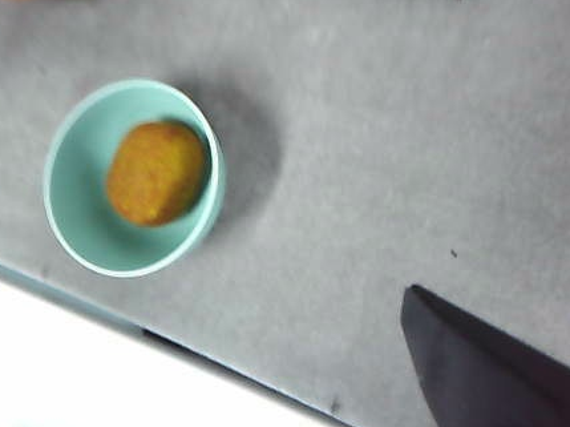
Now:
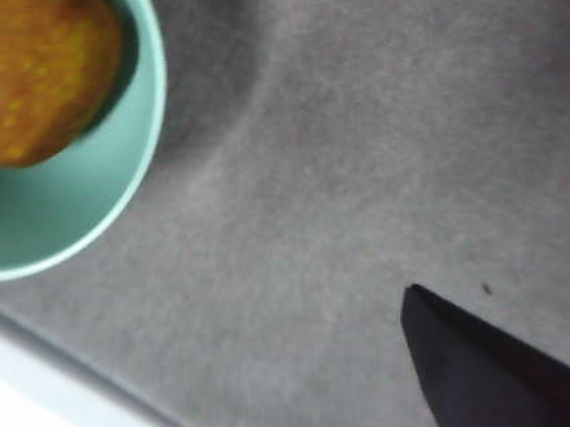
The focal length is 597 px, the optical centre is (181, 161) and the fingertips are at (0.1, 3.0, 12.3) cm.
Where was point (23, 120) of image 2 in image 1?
[153, 192]
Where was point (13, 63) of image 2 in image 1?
[146, 164]
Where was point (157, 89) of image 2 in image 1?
[222, 172]
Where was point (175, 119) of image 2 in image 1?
[242, 190]
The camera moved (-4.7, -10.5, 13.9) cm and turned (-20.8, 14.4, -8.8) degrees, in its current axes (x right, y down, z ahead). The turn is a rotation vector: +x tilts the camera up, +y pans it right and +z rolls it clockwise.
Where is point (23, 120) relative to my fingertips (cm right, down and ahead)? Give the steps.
Same point in image 1: (153, 192)
Lens distortion: small
Corrected for the turn = (153, 192) rotated by (20.8, -14.4, 8.8) degrees = (4, -53)
Disparity in y = -53 - 120 = -173 px
Pixels from centre = -53 - 161 = -214 px
Depth = (focal length * move down - pixels from centre * move ahead) / disparity = (597 * (-10.5) - (-214) * 13.9) / (-173) = (-6268.5 - (-2974.6)) / (-173) = -3293.9 / (-173) = 19.0 cm
Right of the camera = (x - centre x) * depth / focal length = (23 - 181) * 19.0 / 597 = -5.0 cm
Down from the camera = (y - centre y) * depth / focal length = (120 - 161) * 19.0 / 597 = -1.3 cm
Offset = (right, down, depth) - fingertips = (-5.0, -1.3, 19.0) - (0.1, 3.0, 12.3) = (-5.1, -4.3, 6.7) cm
Would closing now pinch that exact spot? no
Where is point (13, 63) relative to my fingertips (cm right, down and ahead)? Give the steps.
Same point in image 1: (146, 164)
Lens distortion: small
Corrected for the turn = (146, 164) rotated by (20.8, -14.4, 8.8) degrees = (-1, -87)
Disparity in y = -87 - 63 = -150 px
Pixels from centre = -87 - 161 = -248 px
Depth = (focal length * move down - pixels from centre * move ahead) / disparity = (597 * (-10.5) - (-248) * 13.9) / (-150) = (-6268.5 - (-3447.2)) / (-150) = -2821.3 / (-150) = 18.8 cm
Right of the camera = (x - centre x) * depth / focal length = (13 - 181) * 18.8 / 597 = -5.3 cm
Down from the camera = (y - centre y) * depth / focal length = (63 - 161) * 18.8 / 597 = -3.1 cm
Offset = (right, down, depth) - fingertips = (-5.3, -3.1, 18.8) - (0.1, 3.0, 12.3) = (-5.4, -6.1, 6.5) cm
Would closing now pinch that exact spot? no
